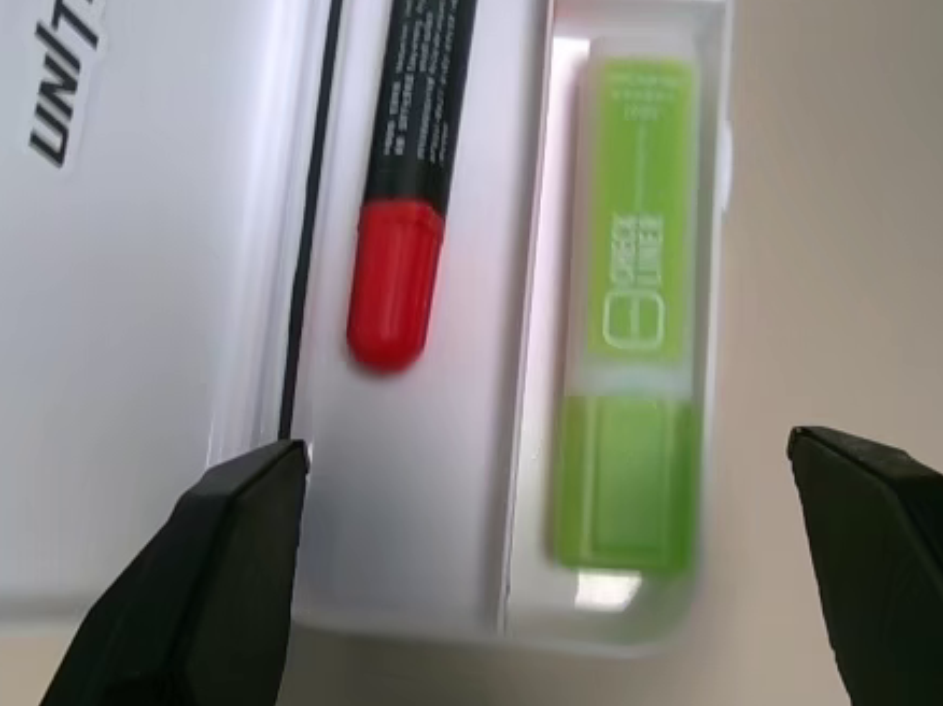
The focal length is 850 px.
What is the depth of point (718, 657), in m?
0.167
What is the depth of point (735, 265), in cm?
18.0
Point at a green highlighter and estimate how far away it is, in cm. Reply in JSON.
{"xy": [625, 489], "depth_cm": 15.9}
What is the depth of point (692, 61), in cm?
17.9
